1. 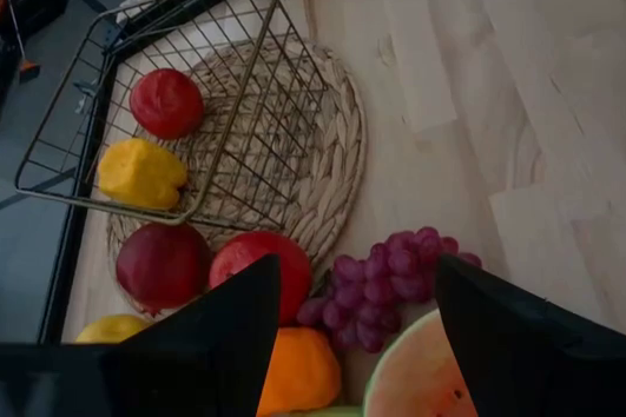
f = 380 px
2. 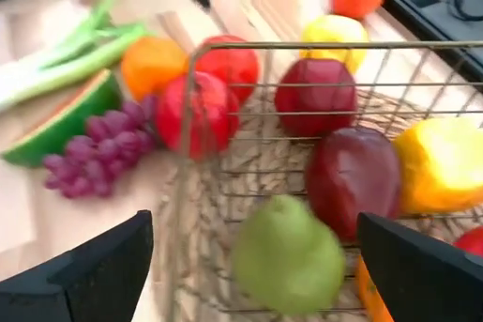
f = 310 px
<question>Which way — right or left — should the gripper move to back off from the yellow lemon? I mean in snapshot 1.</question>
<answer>Right.</answer>
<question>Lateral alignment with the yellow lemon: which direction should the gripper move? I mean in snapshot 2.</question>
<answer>Right.</answer>
